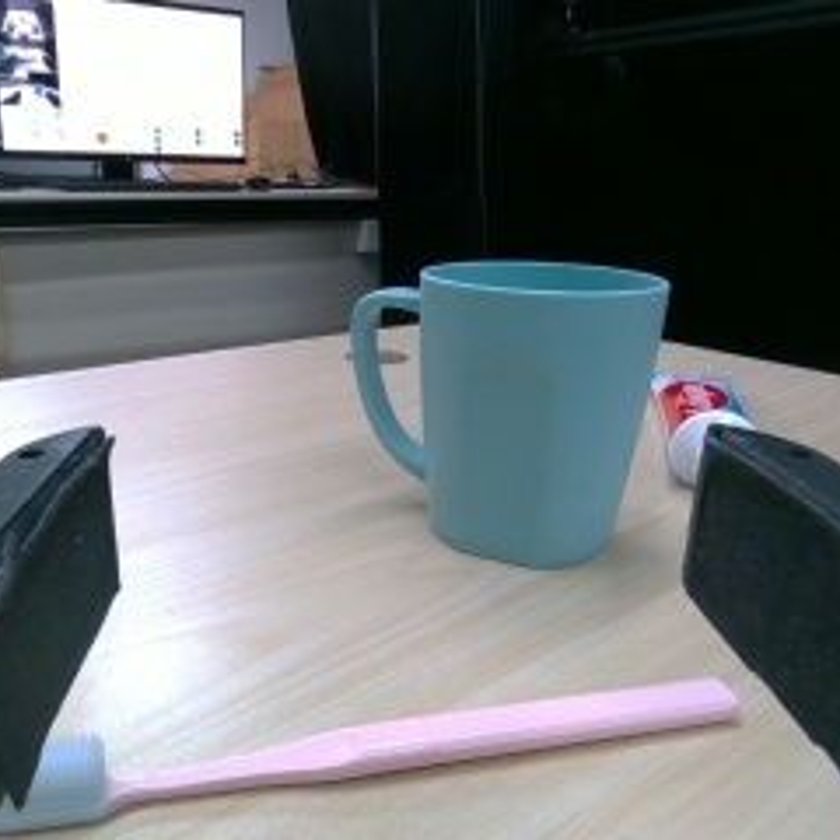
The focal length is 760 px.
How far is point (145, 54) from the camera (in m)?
1.675
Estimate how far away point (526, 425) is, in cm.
25.3
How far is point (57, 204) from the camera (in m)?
1.096
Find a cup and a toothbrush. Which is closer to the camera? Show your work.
Cup: at (537, 411), depth ~ 25.1 cm
Toothbrush: at (372, 747), depth ~ 18.1 cm
Comparison: 18.1 < 25.1
Answer: toothbrush
